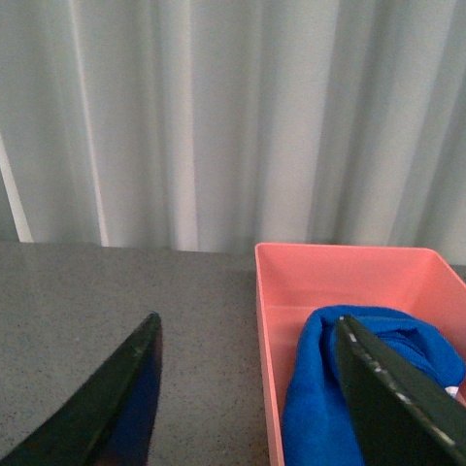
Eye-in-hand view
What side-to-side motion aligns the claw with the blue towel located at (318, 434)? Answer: Right by 8.4 cm
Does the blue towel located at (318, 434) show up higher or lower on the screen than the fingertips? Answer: Lower
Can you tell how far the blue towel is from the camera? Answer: 32.6 cm
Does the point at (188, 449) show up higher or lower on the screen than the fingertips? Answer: Lower
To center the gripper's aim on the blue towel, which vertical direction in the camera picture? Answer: Down
